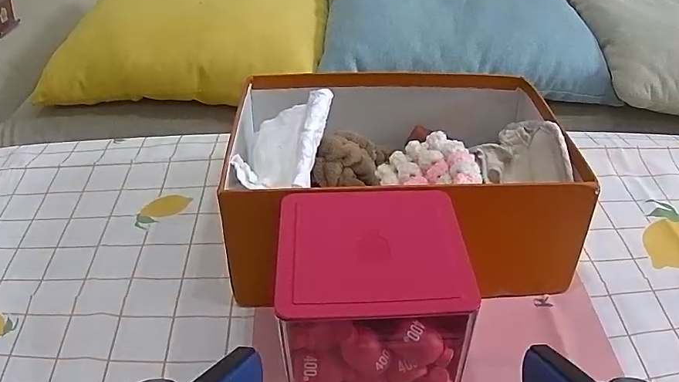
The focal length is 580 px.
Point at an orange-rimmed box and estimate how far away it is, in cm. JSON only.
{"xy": [525, 235], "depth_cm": 45.0}
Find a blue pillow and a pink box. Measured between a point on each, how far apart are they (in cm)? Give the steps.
Blue pillow: at (430, 15), depth ≈ 77.0 cm
Pink box: at (374, 281), depth ≈ 33.8 cm
Difference across the image ≈ 32.9 cm
Depth difference = 77.0 - 33.8 = 43.2 cm
Total distance = sqrt(difference across the image^2 + depth difference^2) = sqrt(32.9^2 + 43.2^2) = 54.3 cm
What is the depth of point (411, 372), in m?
0.36
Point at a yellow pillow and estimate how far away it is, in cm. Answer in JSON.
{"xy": [181, 26], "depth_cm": 72.0}
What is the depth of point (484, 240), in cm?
44.5
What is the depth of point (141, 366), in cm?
41.3
